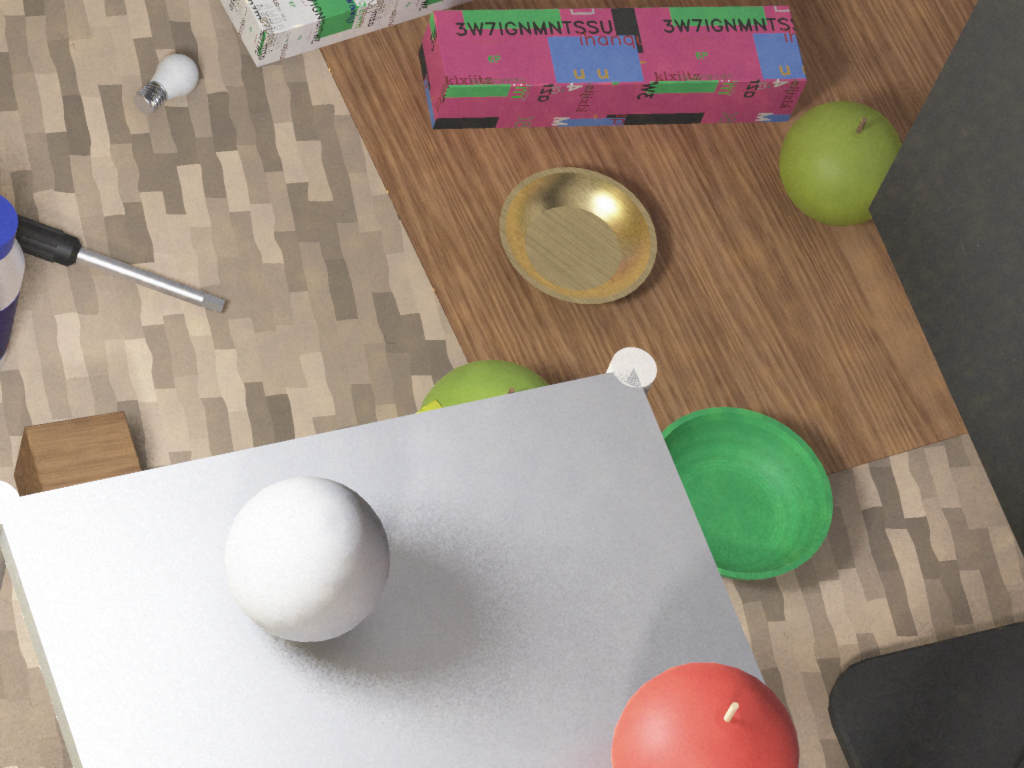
Range to the spot at pixel <133, 275>?
[1] 11.11 m
[2] 3.40 m
[3] 6.15 m
[4] 1.88 m
4
If I'm looking through this camera, how far away is the bowl at pixel <578, 235>?
[1] 1.95 m
[2] 0.91 m
1
Please compute the straight-line distance between the bulb at pixel <168, 82> and the box at pixel <610, 66>.
[1] 0.10 m
[2] 0.21 m
2
Tell me the distance from the viewpoint to the box at pixel <610, 66>.
[1] 4.33 m
[2] 1.97 m
[3] 6.43 m
[4] 2.92 m
2
